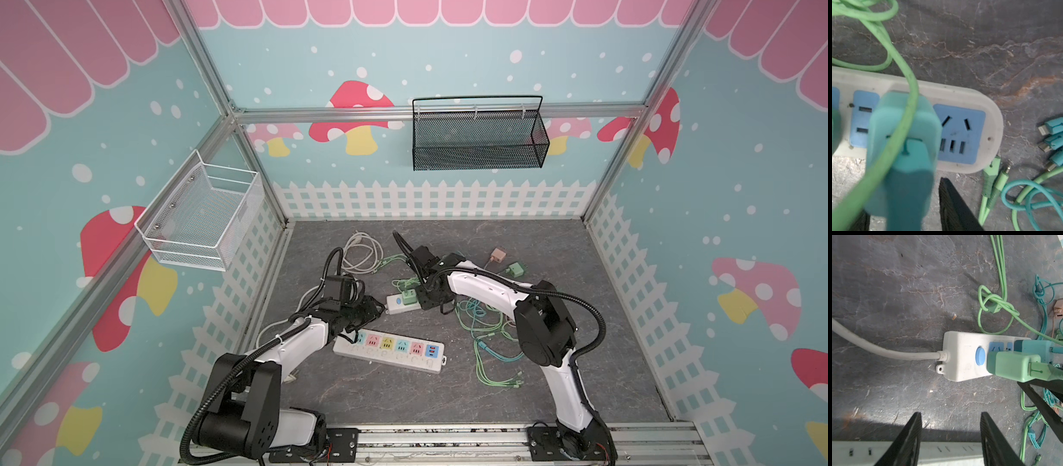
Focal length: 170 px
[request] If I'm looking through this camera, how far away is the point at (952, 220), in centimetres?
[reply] 8.6 cm from the camera.
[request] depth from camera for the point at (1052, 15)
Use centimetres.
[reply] Looks like 13.8 cm.
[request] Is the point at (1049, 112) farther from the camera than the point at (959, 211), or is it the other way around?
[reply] It would be the point at (1049, 112).
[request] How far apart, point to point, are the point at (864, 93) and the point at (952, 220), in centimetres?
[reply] Approximately 7.6 cm.
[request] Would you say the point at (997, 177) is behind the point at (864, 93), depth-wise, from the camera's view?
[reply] yes
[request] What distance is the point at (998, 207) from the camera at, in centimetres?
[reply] The depth is 17.2 cm.
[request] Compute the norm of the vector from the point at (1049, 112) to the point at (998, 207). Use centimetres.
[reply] Approximately 8.7 cm.
